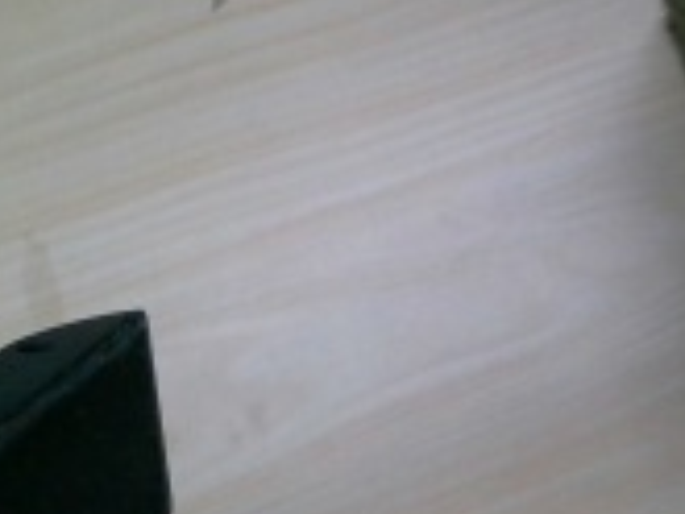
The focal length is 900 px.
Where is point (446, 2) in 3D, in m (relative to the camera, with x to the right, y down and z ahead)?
(0.035, -0.084, 0.305)

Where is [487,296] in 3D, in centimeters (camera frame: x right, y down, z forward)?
(4.3, 1.2, 26.5)

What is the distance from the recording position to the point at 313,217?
0.949 ft

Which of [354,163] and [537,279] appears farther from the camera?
[354,163]

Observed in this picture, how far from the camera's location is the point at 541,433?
24.7 cm

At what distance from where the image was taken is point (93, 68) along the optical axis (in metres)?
0.33

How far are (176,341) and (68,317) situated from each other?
0.04 metres

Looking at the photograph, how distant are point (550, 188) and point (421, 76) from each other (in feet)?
0.19

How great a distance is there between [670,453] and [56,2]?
0.25m

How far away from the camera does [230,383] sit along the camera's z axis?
0.908 ft

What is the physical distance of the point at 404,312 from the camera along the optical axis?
0.887 ft

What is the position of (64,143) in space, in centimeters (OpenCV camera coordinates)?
(-8.6, -3.6, 32.1)

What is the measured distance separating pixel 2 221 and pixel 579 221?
182 millimetres

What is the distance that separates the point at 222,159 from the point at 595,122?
11.9 cm

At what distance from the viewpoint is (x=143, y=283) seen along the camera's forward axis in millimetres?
296

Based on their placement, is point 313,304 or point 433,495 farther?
point 313,304

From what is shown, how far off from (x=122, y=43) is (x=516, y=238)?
151mm

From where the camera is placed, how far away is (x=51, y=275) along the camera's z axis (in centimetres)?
30.5

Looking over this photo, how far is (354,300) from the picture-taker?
276 millimetres

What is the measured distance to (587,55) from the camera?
28.5 centimetres
